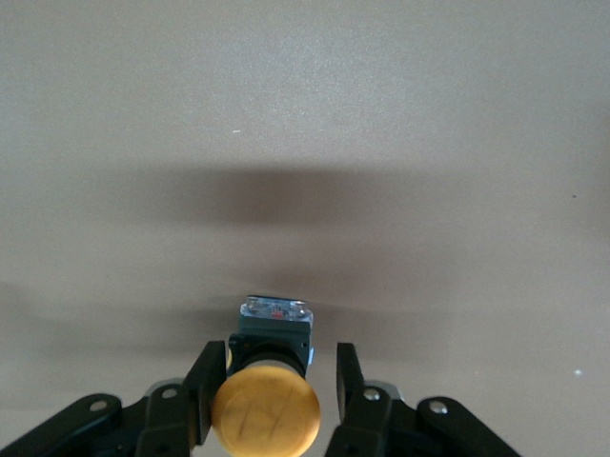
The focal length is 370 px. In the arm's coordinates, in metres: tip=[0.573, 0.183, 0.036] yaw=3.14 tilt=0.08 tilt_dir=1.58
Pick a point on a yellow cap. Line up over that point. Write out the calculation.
Yellow cap: at (265, 408)
Spot straight below the gripper: (283, 364)
Error right in the picture ≈ -0.004 m
Error up in the picture ≈ 0.004 m
Picture right, in the arm's axes = (cos(yaw), sin(yaw)) = (cos(3.14), sin(3.14)) = (-1.000, 0.002)
Picture up, in the arm's axes = (-sin(yaw), cos(yaw)) = (-0.002, -1.000)
Move = error right × picture right + error up × picture up = -0.004 × (-1.000, 0.002) + 0.004 × (-0.002, -1.000) = (0.004, -0.004) m
Target = tip + move = (0.573, 0.183) + (0.004, -0.004) = (0.577, 0.179) m
Length of the move = √(0.004² + (-0.004)²) = 0.006 m
Already lined up (within 0.02 m)? 0.006 < 0.02, so yes
